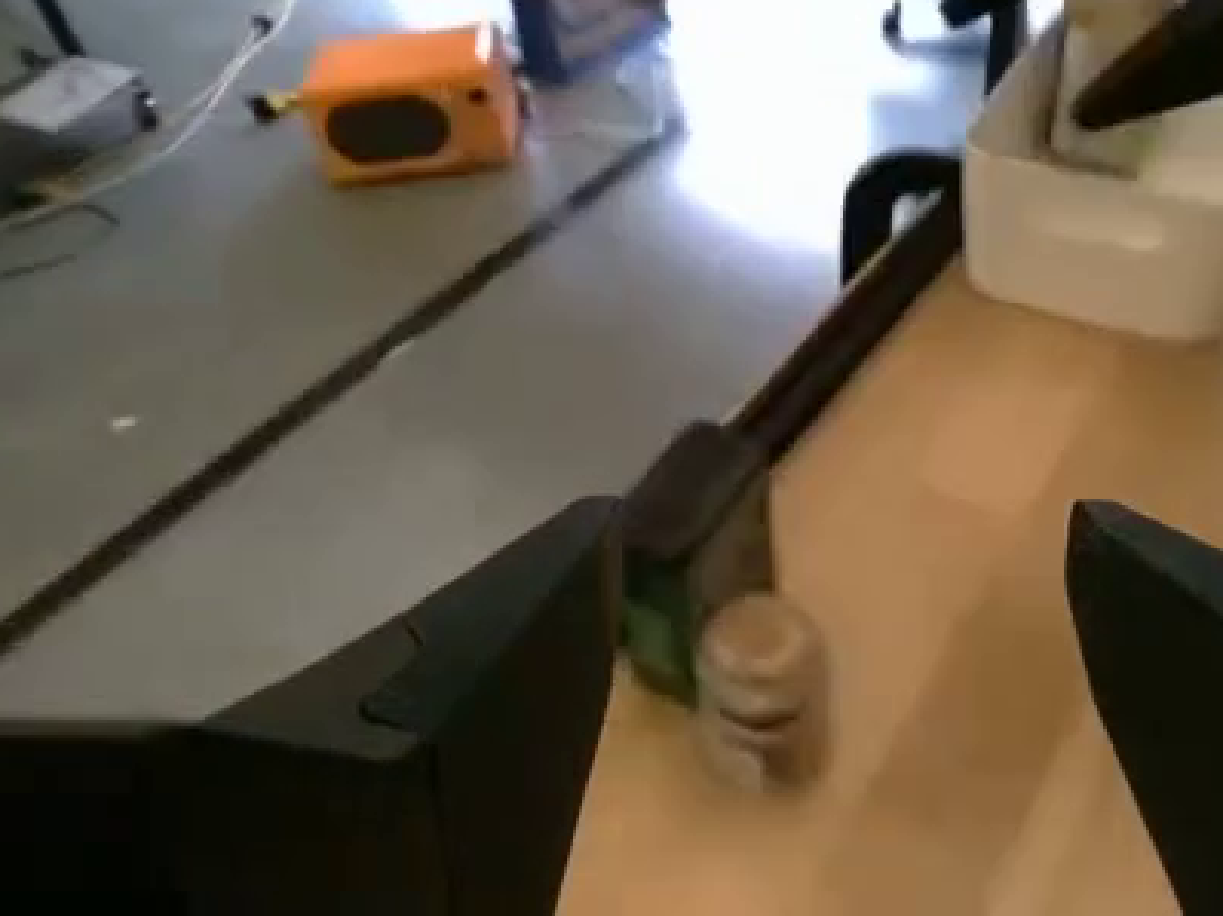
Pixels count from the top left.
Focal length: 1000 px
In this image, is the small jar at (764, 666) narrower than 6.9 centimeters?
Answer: yes
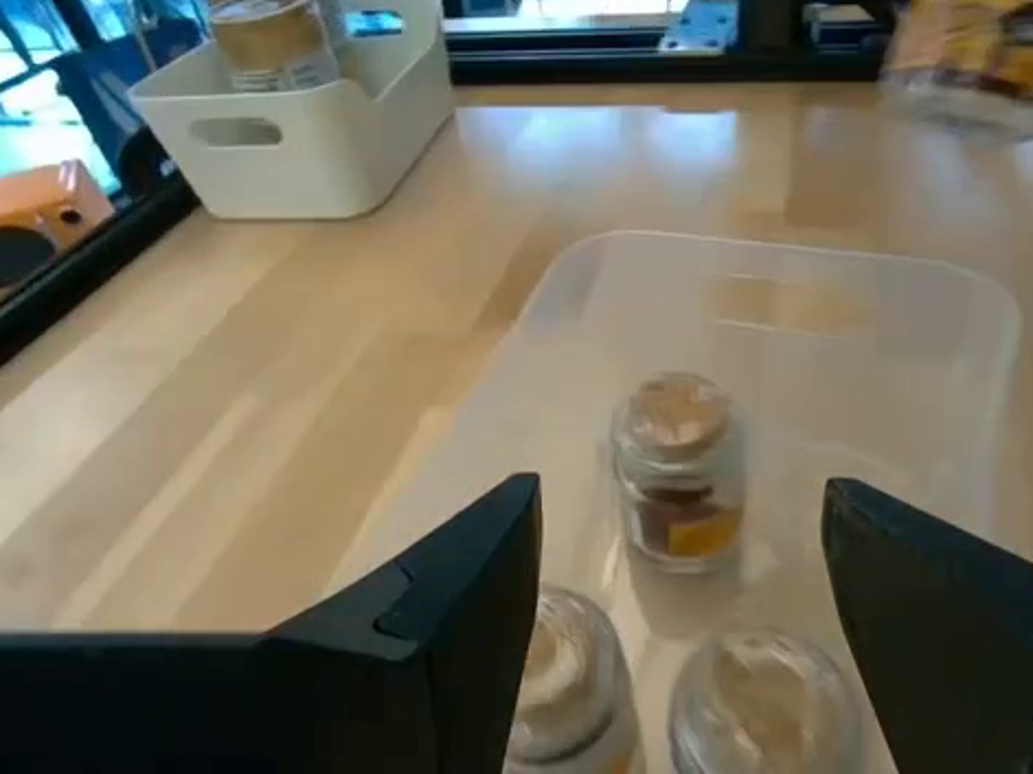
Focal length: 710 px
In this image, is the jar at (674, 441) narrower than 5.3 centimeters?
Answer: yes
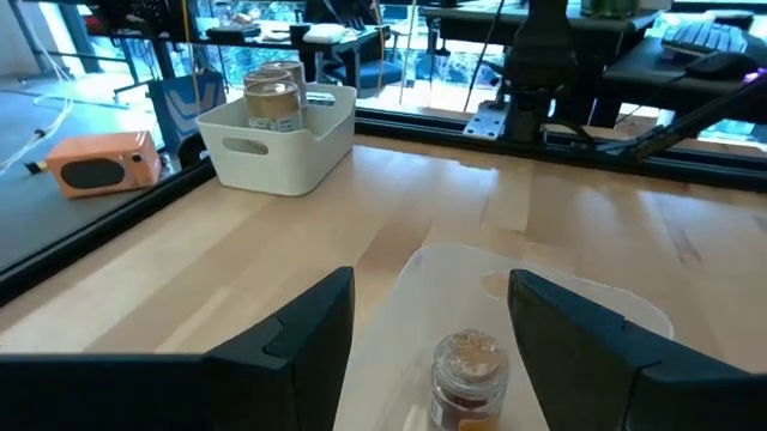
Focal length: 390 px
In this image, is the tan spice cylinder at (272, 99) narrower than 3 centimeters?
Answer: no
